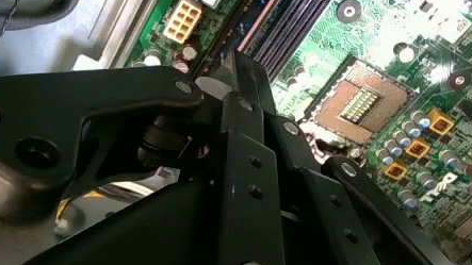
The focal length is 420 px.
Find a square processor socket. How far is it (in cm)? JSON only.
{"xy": [362, 100], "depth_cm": 22.2}
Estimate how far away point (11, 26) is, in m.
0.197
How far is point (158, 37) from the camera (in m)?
0.199
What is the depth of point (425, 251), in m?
0.095
